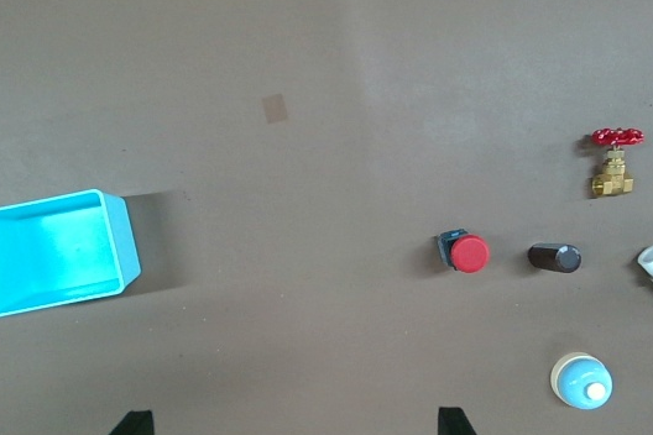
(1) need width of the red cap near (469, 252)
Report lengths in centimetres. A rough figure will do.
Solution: 4 cm
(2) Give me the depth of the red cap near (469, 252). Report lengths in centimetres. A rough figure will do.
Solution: 48 cm
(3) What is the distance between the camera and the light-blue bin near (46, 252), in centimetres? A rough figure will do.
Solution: 55 cm
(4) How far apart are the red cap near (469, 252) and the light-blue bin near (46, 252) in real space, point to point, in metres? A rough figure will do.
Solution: 0.47 m
